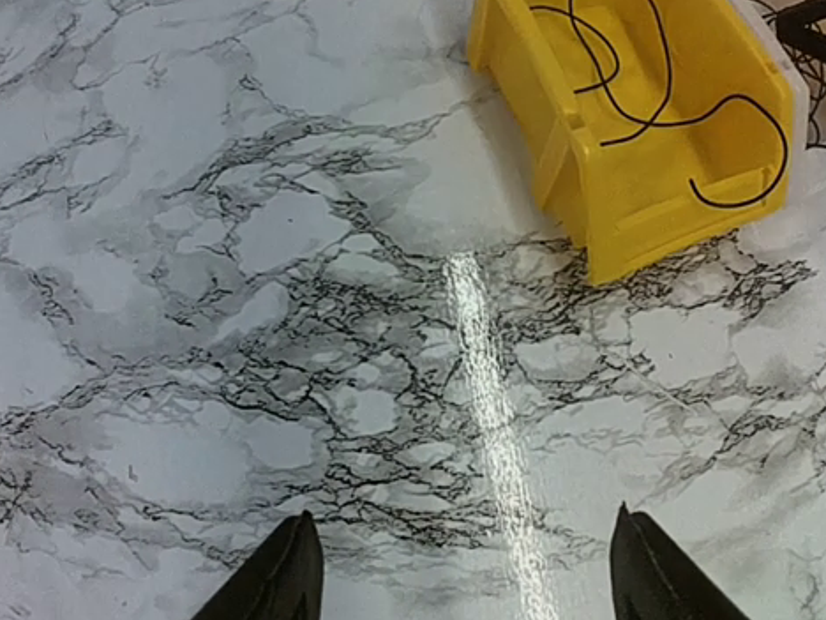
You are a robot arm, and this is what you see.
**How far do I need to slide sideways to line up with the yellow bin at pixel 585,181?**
Should be 50 mm to the right.

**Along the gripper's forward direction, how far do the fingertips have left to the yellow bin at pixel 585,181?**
Roughly 171 mm ahead of the tips.

